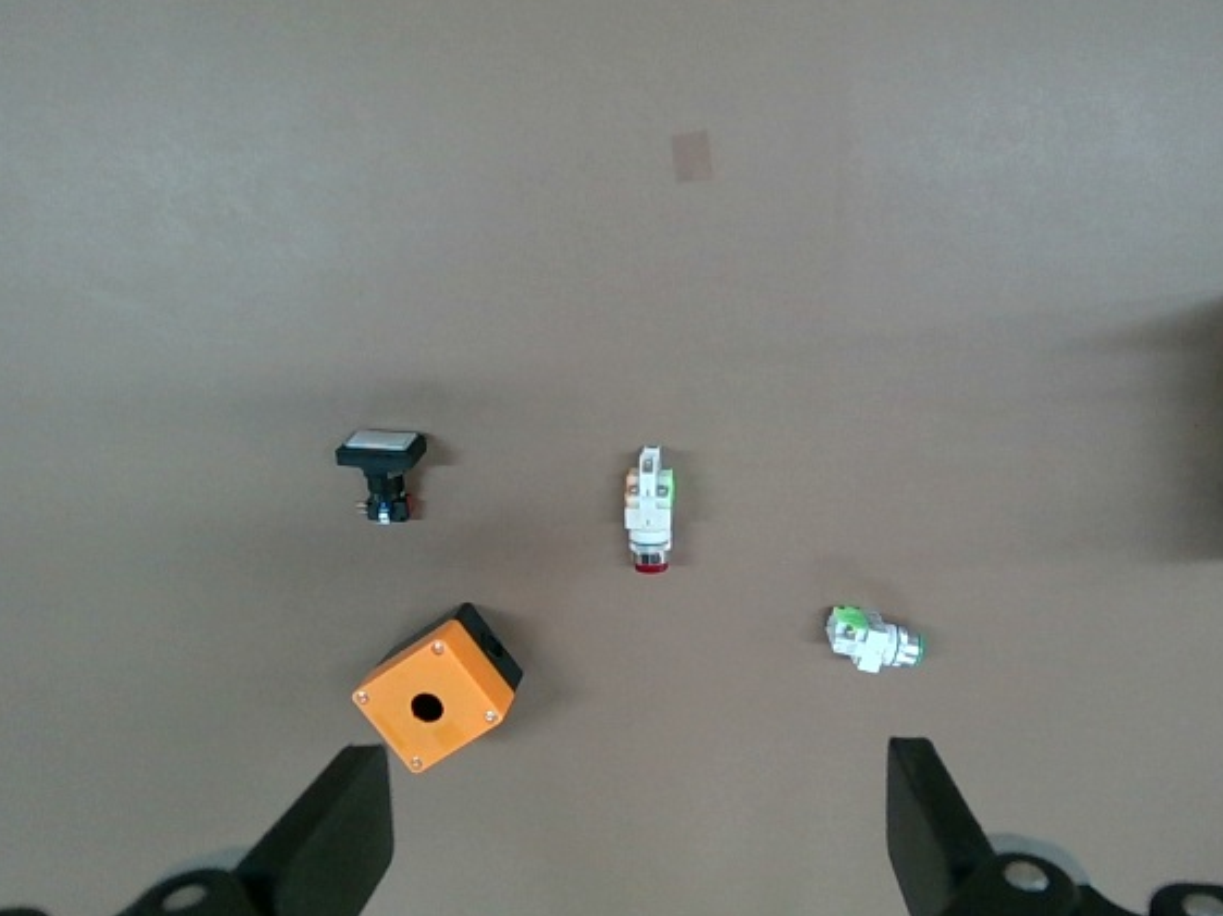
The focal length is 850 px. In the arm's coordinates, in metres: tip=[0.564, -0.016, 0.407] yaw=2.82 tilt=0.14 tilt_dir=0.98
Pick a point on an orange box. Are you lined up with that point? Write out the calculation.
Orange box: at (445, 684)
Going straight down, the gripper lands at: (703, 397)
Gap right in the image ≈ -0.170 m
Gap up in the image ≈ -0.176 m
Image right, in the arm's axes = (cos(yaw), sin(yaw)) = (cos(2.82), sin(2.82)) = (-0.949, 0.316)
Image up, in the arm's axes = (-sin(yaw), cos(yaw)) = (-0.316, -0.949)
Move = gap right * image right + gap up * image up = -0.170 * (-0.949, 0.316) + (-0.176) * (-0.316, -0.949) = (0.217, 0.113) m
New position = tip + move = (0.564, -0.016) + (0.217, 0.113) = (0.781, 0.097) m
Distance to move = sqrt(0.217^2 + 0.113^2) = 0.245 m
Lined up (within 0.02 m)? 0.245 >= 0.02, so no
